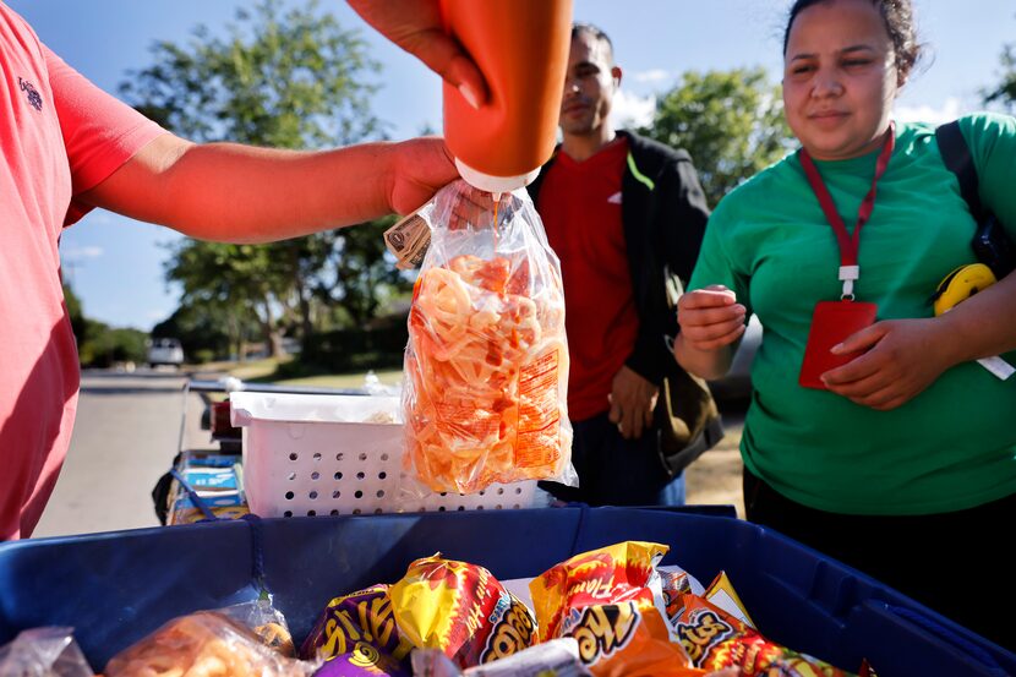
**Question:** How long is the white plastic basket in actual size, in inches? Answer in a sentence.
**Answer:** The longest measurement of the white plastic basket is around 12 inches.

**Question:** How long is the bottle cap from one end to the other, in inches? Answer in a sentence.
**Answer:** The length of the bottle cap is about 2 inches.

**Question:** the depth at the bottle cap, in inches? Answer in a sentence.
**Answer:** The bottle cap lies at roughly 30 inches from the camera.

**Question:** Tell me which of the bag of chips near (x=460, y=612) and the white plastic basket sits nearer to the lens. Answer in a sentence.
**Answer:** Of the bag of chips near (x=460, y=612) and the white plastic basket, nearest the camera position is the bag of chips.

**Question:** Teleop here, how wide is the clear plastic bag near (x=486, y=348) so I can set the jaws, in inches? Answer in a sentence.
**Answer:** The clear plastic bag near (x=486, y=348) measures 6 inches across.

